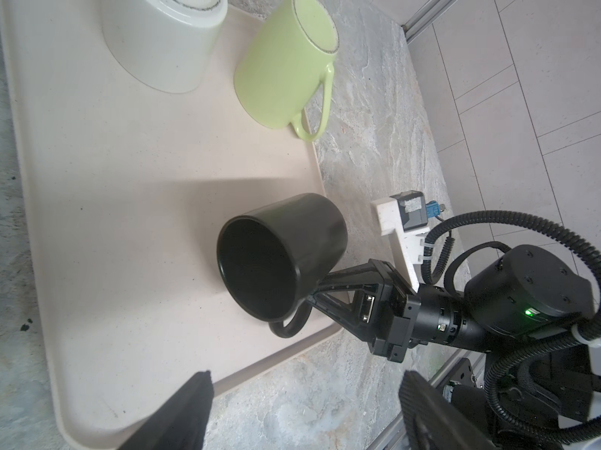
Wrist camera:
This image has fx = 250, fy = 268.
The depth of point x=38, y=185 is 18 centimetres.
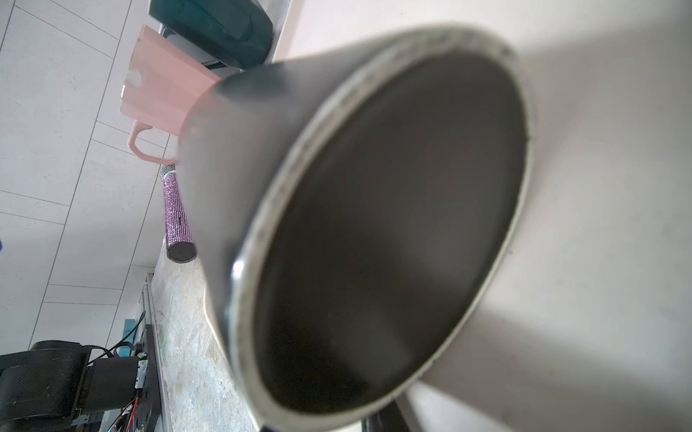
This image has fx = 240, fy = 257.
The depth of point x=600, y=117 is 6 centimetres.
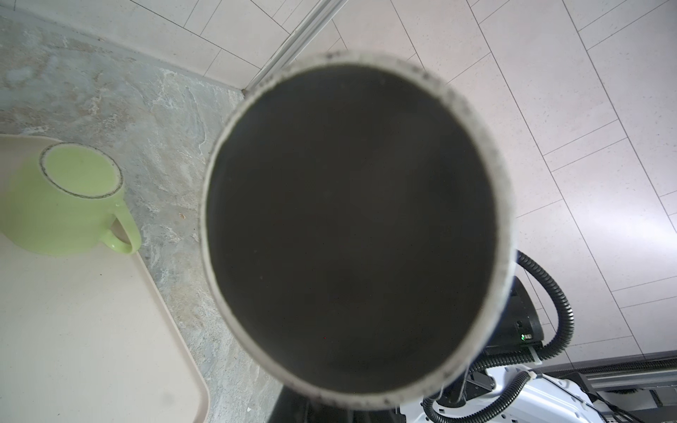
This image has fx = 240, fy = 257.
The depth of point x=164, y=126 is 44 centimetres.
